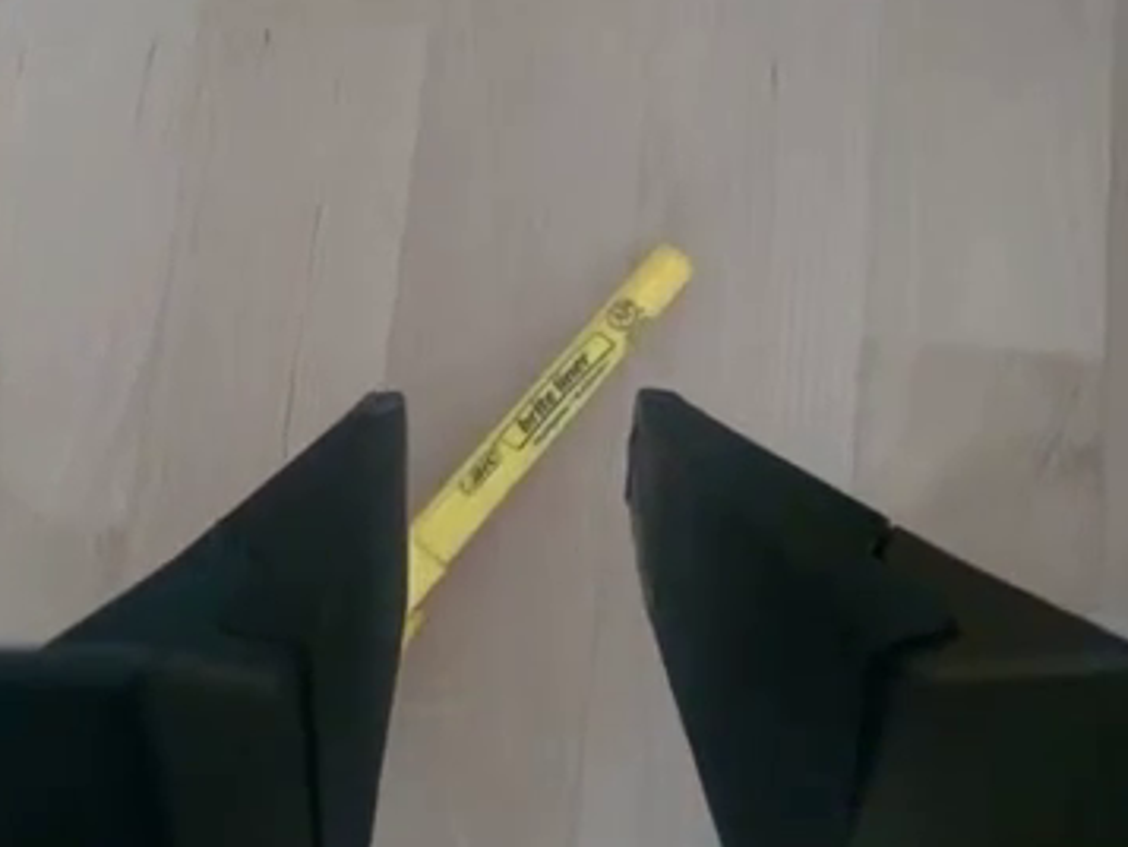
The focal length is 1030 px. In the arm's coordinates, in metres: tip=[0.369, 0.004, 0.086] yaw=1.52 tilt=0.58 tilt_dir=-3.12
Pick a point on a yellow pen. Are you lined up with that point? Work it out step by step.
Yellow pen: pixel (551, 418)
Spot straight below the gripper: (501, 491)
Error right in the picture ≈ 0.009 m
Error up in the picture ≈ 0.013 m
Picture right, in the arm's axes = (cos(yaw), sin(yaw)) = (cos(1.52), sin(1.52)) = (0.051, 0.999)
Picture up, in the arm's axes = (-sin(yaw), cos(yaw)) = (-0.999, 0.051)
Move = error right · picture right + error up · picture up = 0.009 · (0.051, 0.999) + 0.013 · (-0.999, 0.051) = (-0.013, 0.010) m
Target = tip + move = (0.369, 0.004) + (-0.013, 0.010) = (0.356, 0.014) m
Length of the move = √((-0.013)² + 0.010²) = 0.016 m
Lined up (within 0.02 m)? 0.016 < 0.02, so yes
